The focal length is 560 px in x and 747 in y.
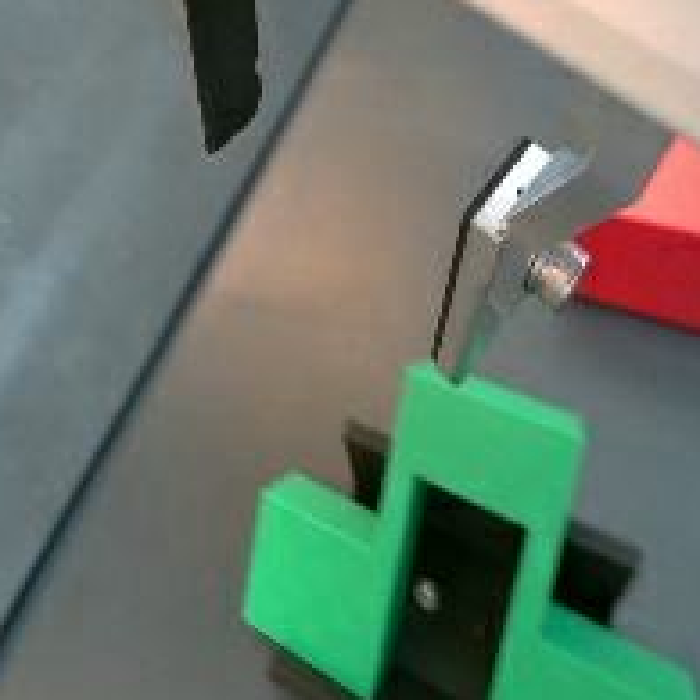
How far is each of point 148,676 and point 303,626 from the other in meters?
0.092

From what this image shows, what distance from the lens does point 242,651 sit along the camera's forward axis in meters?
0.265

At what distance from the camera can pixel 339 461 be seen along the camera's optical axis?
11.83 inches

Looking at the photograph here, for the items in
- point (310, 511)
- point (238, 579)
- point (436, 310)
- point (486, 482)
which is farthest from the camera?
point (436, 310)

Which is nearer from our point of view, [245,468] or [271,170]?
[245,468]

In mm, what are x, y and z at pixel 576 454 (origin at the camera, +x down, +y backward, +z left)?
(25, -189, -73)

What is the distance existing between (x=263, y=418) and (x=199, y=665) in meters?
0.103

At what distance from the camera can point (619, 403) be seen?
11.55 inches

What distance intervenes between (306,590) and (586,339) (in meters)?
0.184

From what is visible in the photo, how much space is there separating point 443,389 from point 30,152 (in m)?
0.274

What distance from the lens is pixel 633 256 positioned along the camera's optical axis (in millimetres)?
289

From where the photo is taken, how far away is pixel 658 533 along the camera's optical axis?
26.4cm

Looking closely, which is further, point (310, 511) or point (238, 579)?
point (238, 579)

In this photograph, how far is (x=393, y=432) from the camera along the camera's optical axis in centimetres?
30.4

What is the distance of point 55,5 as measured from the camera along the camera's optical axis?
0.344 meters

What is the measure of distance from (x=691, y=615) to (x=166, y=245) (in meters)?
0.315

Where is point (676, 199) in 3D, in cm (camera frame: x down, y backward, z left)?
(-5.4, -27.6, -15.4)

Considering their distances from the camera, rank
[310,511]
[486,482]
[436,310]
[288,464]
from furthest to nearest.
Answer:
1. [436,310]
2. [288,464]
3. [310,511]
4. [486,482]

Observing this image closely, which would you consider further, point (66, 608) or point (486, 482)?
point (66, 608)

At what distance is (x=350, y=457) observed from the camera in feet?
0.856

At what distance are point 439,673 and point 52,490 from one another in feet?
0.707

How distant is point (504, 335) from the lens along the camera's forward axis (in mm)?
320

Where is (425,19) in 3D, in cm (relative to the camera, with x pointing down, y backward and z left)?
(-20.2, -45.7, -6.1)
